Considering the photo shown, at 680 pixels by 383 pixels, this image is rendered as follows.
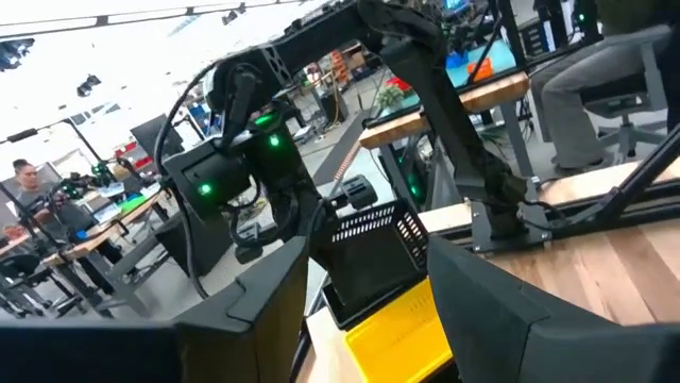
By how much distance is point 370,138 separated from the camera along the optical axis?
5.418 feet

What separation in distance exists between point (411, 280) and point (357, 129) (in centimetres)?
471.8

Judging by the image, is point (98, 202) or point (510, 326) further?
point (98, 202)

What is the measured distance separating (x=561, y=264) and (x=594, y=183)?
215 millimetres

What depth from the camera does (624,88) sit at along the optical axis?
1527 millimetres

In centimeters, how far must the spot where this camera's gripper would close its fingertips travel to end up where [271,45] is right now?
26.4

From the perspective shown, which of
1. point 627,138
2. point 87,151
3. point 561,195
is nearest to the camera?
point 561,195

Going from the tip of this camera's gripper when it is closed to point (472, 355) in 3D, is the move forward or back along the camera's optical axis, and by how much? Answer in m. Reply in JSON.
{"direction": "back", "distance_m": 0.032}

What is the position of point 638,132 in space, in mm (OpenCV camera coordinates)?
(1506, -314, 1731)

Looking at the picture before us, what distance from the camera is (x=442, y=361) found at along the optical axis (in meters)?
0.346

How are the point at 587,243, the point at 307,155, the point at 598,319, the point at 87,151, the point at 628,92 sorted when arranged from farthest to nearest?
the point at 307,155, the point at 87,151, the point at 628,92, the point at 587,243, the point at 598,319

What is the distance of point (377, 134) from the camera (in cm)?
163.1

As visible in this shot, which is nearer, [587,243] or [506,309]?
[506,309]

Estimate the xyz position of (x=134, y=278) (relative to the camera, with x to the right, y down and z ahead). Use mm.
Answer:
(-2123, 858, 3485)

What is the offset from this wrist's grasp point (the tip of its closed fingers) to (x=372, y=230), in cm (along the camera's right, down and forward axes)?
(2.9, 2.7, 33.5)

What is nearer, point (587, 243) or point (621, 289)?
point (621, 289)

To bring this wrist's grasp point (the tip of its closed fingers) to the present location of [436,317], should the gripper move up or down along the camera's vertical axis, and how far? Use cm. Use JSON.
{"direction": "down", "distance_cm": 14.2}

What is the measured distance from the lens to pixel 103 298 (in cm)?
328.3

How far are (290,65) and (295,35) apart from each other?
26 mm

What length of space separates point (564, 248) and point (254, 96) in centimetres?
51.6

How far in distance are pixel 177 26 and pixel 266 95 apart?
539.3 cm

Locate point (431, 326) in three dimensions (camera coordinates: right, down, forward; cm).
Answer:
(11.6, 17.1, 44.5)

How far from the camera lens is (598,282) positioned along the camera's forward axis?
46.3 cm

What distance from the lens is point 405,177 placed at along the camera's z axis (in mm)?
1775

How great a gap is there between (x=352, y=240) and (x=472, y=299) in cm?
36.0

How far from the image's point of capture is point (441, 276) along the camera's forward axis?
0.305ft

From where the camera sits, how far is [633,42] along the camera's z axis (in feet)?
4.606
